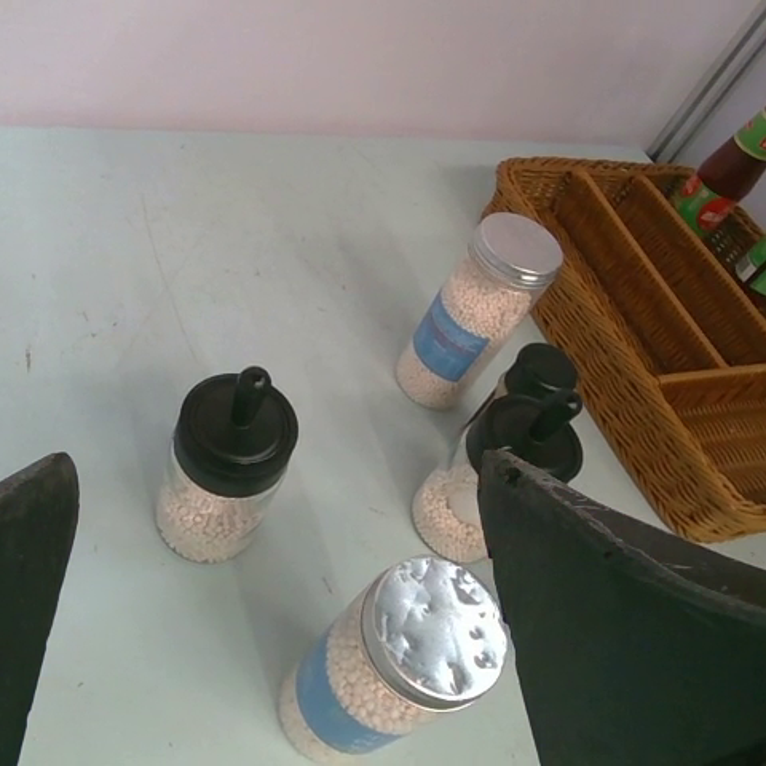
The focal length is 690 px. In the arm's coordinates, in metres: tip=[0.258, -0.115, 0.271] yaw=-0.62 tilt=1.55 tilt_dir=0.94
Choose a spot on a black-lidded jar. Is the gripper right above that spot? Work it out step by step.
Black-lidded jar: at (232, 463)
Spot straight below the gripper: (162, 730)
Error right in the picture ≈ 0.014 m
Error up in the picture ≈ 0.098 m
Picture right, in the arm's axes = (cos(yaw), sin(yaw)) = (cos(-0.62), sin(-0.62)) = (0.814, -0.581)
Picture up, in the arm's axes = (-sin(yaw), cos(yaw)) = (0.581, 0.814)
Move = error right * picture right + error up * picture up = 0.014 * (0.814, -0.581) + 0.098 * (0.581, 0.814) = (0.068, 0.072) m
Target = tip + move = (0.258, -0.115) + (0.068, 0.072) = (0.326, -0.043) m
Distance to move = sqrt(0.068^2 + 0.072^2) = 0.099 m
Lined up (within 0.02 m)? 0.099 >= 0.02, so no
